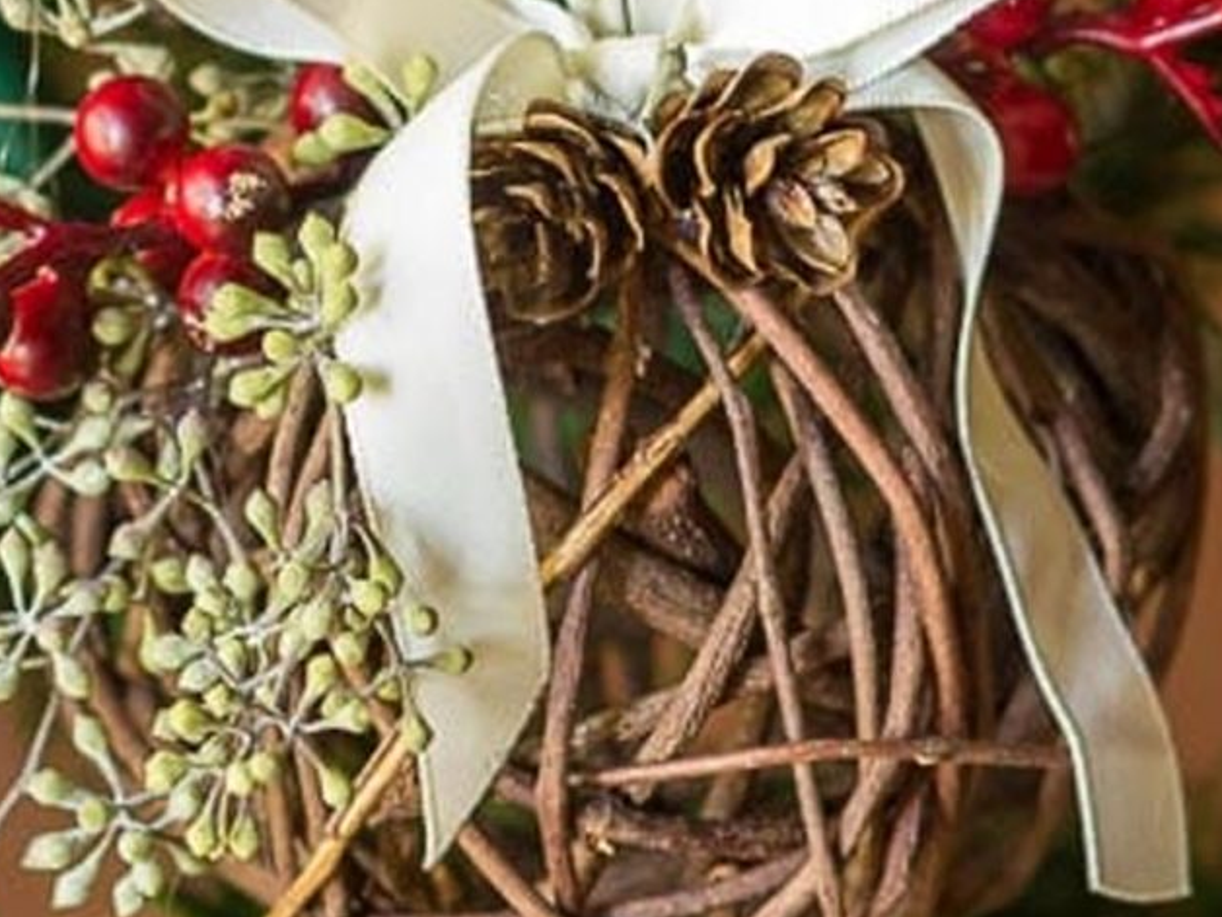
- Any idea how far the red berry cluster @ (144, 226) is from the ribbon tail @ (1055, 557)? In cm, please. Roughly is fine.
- 10 cm
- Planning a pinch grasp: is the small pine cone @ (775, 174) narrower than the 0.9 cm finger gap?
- no
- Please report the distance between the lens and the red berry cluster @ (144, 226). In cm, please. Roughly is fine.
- 50 cm
